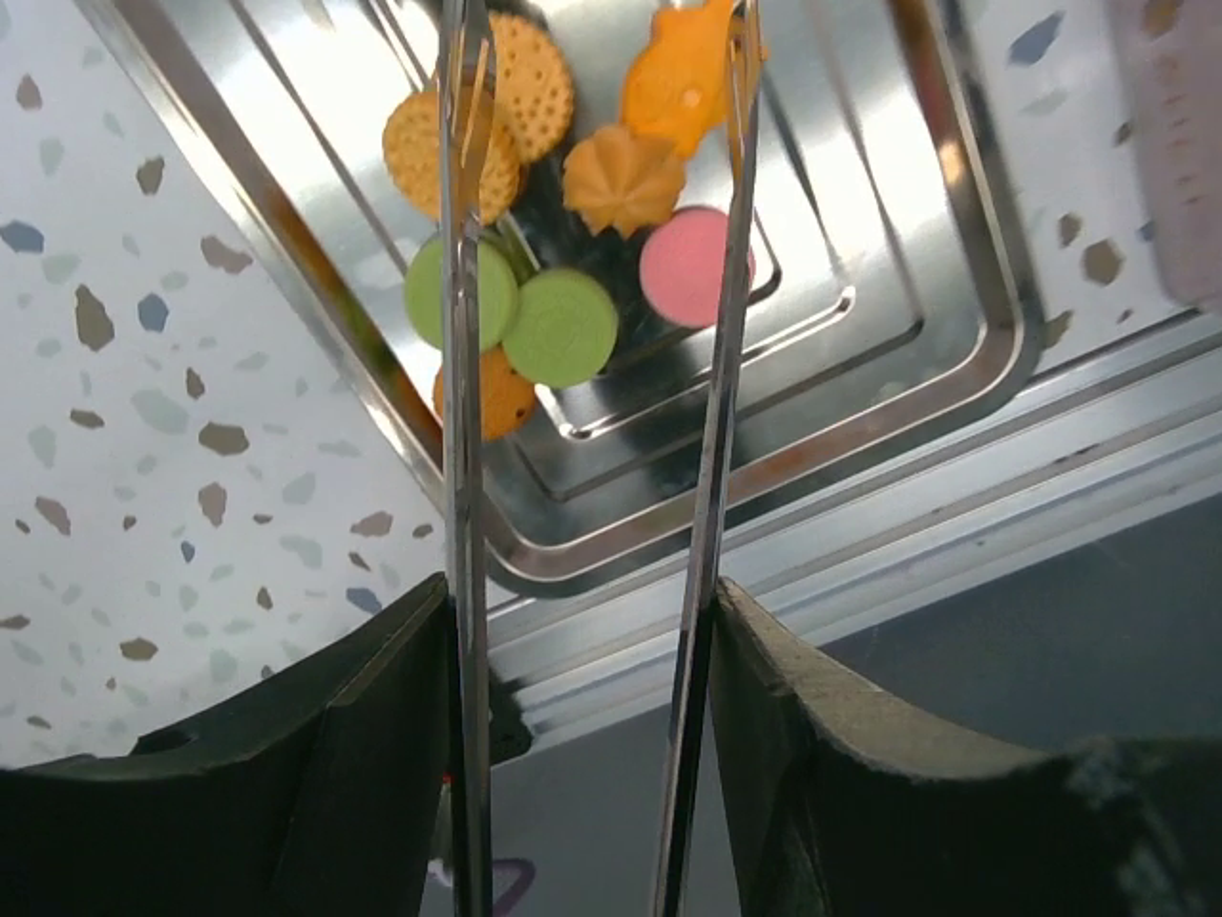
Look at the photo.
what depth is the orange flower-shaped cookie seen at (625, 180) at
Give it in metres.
0.254 m
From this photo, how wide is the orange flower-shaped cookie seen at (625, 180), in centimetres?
4.2 cm
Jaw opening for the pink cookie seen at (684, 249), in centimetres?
3.0 cm
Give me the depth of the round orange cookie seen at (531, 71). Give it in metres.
0.249 m
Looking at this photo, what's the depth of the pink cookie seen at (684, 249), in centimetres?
28.0 cm
